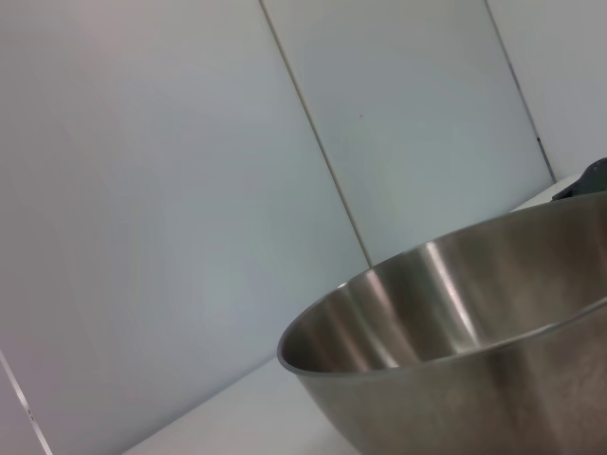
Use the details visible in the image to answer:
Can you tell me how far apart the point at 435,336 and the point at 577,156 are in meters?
0.641

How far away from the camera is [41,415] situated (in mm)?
519

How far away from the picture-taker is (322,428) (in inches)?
16.44

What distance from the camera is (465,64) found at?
835 millimetres

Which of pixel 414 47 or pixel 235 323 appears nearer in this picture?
pixel 235 323

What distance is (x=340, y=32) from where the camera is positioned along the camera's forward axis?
0.714m

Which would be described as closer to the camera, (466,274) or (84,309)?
(466,274)

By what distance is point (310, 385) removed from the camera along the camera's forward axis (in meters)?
0.261

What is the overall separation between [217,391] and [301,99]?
1.126 ft

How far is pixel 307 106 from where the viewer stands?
682 millimetres

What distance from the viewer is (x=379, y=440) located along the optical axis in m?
0.243

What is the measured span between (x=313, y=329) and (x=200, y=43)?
382 mm

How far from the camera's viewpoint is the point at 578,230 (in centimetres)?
35.6

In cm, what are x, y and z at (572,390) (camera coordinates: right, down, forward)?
(10.0, 5.8, 21.2)

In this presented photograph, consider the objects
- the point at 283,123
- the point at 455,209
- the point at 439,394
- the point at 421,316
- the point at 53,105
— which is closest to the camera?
the point at 439,394

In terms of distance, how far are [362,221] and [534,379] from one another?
20.16 inches

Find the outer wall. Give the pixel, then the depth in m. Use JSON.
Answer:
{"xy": [451, 403], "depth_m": 0.217}

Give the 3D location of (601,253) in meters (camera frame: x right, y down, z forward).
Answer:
(0.181, 0.014, 0.347)
